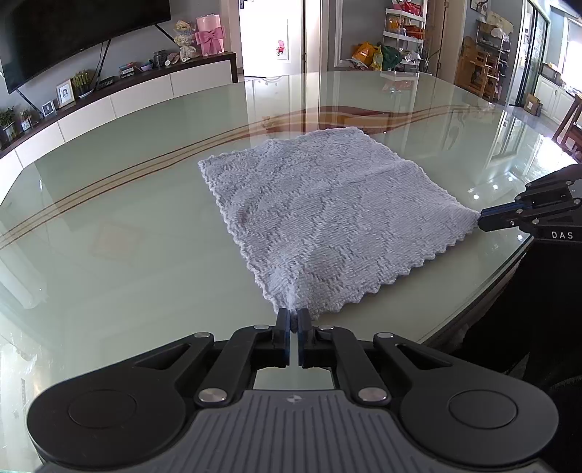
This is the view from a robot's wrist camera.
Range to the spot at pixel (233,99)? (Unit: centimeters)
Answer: 48.7cm
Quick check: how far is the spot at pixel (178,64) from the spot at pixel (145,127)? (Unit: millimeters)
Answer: 1224mm
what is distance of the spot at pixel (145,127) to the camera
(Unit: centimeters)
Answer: 42.5cm
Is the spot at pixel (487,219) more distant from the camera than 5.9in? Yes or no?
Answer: Yes
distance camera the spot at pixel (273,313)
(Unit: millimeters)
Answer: 182mm
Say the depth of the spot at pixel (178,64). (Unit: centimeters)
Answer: 120.8cm
